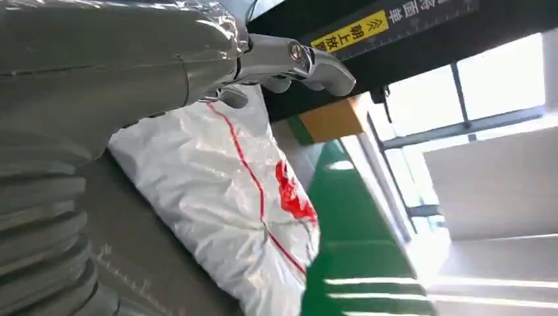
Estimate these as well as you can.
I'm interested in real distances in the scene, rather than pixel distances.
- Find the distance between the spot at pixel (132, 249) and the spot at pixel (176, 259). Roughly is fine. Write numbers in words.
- Five centimetres
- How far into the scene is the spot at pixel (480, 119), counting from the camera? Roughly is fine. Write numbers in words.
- Two hundred thirty-seven centimetres
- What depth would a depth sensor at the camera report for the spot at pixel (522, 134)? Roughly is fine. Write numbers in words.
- Two hundred seven centimetres
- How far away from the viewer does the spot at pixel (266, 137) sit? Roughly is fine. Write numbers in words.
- Twenty-eight centimetres
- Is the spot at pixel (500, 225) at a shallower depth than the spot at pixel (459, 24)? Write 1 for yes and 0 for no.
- 0
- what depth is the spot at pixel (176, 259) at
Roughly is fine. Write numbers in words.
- Twenty-seven centimetres
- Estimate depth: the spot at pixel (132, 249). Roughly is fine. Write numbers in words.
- Twenty-four centimetres
